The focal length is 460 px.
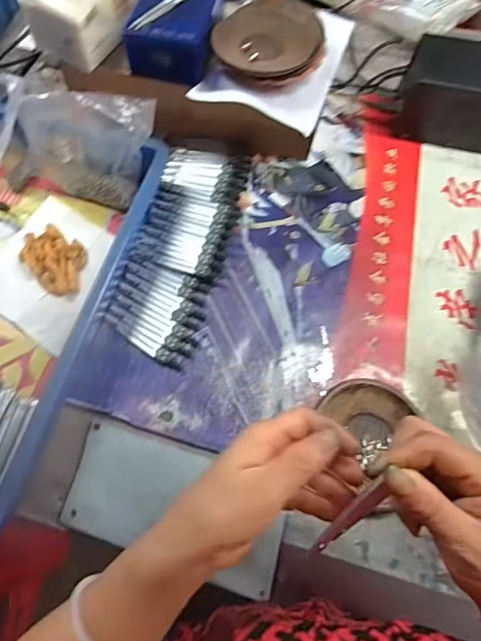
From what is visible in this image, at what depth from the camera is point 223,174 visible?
0.579 metres

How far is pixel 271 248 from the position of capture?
565mm

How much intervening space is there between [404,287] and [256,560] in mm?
326

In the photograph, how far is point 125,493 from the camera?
45.7 cm

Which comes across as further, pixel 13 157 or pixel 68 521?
pixel 13 157

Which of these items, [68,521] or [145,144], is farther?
[145,144]

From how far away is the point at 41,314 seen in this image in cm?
52.0

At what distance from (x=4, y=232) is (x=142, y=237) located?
17.6 centimetres

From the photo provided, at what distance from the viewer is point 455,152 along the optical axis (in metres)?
0.624

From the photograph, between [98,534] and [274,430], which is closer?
[274,430]

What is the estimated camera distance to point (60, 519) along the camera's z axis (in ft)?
1.454

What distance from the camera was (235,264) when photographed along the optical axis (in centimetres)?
55.4

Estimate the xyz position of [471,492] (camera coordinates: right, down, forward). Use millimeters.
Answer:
(135, 99, 311)

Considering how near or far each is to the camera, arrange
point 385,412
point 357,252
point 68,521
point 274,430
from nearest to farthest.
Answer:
point 274,430 → point 68,521 → point 385,412 → point 357,252

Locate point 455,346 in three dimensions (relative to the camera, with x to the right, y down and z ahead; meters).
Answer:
(0.232, 0.023, 0.541)

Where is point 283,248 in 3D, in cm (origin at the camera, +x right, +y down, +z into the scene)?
(5.1, -9.1, 56.6)

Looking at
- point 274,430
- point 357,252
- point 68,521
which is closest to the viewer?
point 274,430

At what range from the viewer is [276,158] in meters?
0.611

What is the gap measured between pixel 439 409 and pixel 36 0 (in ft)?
2.028

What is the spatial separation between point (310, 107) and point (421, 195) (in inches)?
7.52

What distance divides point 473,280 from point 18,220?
1.804ft

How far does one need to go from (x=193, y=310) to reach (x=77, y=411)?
6.40 inches

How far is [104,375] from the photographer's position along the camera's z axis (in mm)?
494
